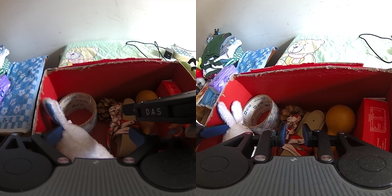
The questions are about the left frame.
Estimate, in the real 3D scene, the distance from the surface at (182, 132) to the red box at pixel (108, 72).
0.190 m
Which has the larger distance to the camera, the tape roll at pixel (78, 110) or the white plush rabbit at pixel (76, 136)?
the tape roll
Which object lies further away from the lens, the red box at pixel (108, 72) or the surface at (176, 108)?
the red box at pixel (108, 72)
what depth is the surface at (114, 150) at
0.206 m
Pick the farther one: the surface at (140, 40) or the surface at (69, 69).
the surface at (140, 40)
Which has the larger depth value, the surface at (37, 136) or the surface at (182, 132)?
the surface at (182, 132)
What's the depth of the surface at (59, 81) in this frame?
0.205 m
